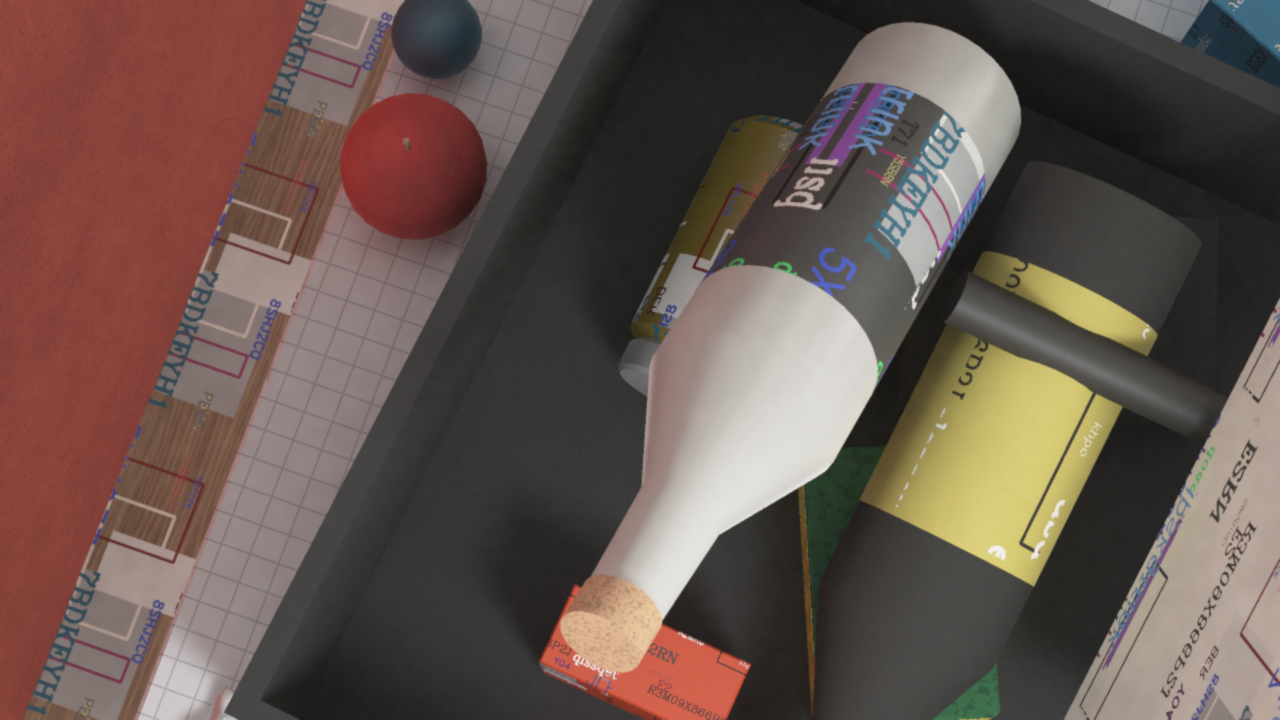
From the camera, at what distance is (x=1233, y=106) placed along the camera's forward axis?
3.256 ft

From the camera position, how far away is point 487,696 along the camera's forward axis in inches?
41.26

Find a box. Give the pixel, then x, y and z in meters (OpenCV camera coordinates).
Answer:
(659,679), at (0.008, 0.127, 0.989)

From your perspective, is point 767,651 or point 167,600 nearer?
point 767,651

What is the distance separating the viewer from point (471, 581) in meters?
1.058

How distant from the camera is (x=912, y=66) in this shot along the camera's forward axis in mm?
969

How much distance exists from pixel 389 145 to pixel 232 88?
2.288ft

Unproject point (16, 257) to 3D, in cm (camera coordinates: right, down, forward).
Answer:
(-34.6, -5.7, 137.7)

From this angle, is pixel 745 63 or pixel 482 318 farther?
pixel 745 63

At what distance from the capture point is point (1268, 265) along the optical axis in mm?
1087

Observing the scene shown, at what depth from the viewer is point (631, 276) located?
3.559 ft

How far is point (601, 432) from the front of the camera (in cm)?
107.1

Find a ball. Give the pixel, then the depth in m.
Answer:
(436,36), 1.069 m

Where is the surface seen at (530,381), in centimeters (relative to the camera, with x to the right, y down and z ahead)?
(-4.7, 0.9, 107.5)

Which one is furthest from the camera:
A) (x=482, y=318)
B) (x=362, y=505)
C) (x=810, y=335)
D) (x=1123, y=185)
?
(x=1123, y=185)

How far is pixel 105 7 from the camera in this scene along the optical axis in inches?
54.40

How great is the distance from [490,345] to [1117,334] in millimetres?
278

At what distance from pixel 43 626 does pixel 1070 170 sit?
97.0 centimetres

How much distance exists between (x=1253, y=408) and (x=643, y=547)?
0.236 metres
